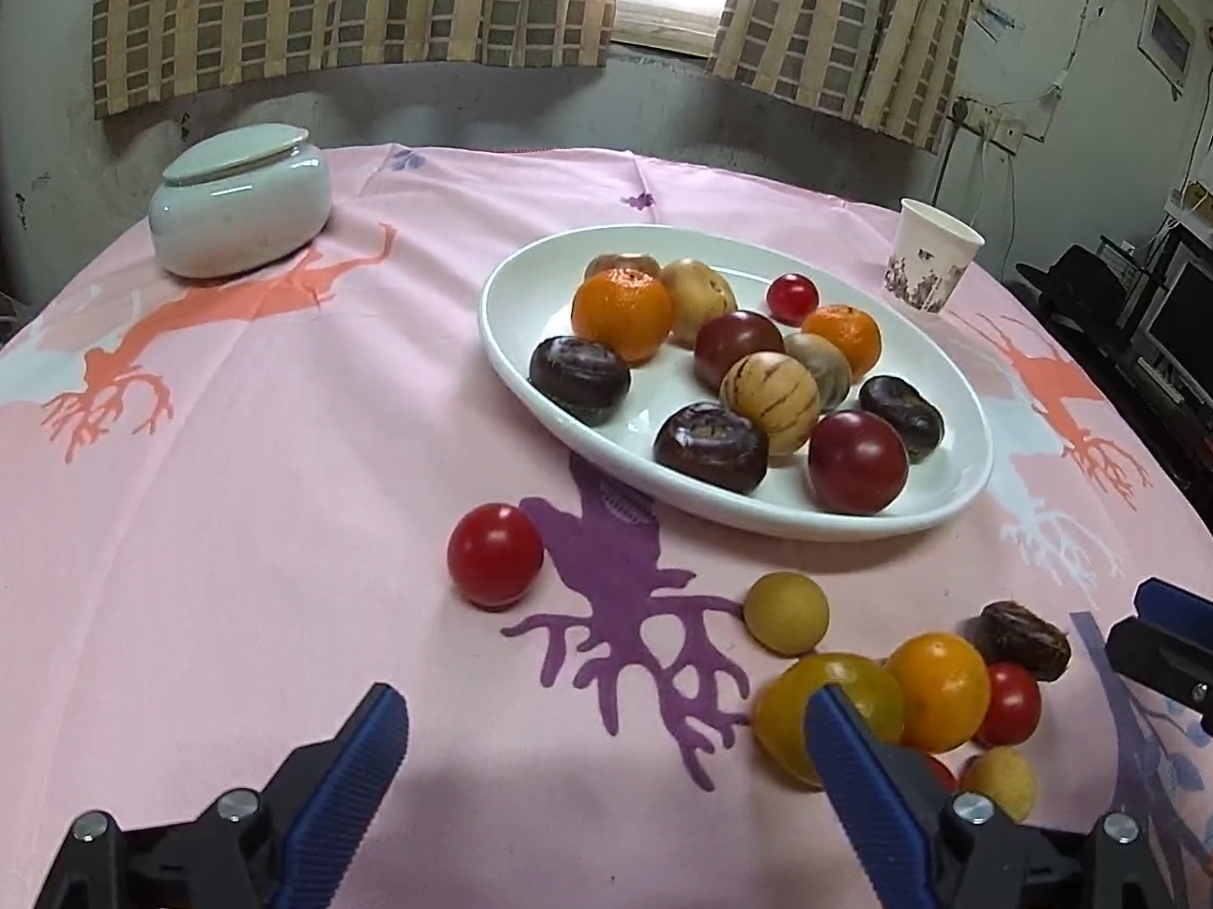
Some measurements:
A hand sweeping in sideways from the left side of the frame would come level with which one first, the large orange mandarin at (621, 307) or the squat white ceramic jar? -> the squat white ceramic jar
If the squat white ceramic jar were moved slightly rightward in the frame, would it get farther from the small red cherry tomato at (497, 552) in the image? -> no
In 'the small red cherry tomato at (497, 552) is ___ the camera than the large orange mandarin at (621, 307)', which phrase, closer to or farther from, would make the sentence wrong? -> farther from
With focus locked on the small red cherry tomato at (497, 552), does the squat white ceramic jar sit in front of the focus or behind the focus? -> behind the focus
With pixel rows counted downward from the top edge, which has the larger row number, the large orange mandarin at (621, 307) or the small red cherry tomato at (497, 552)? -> the small red cherry tomato
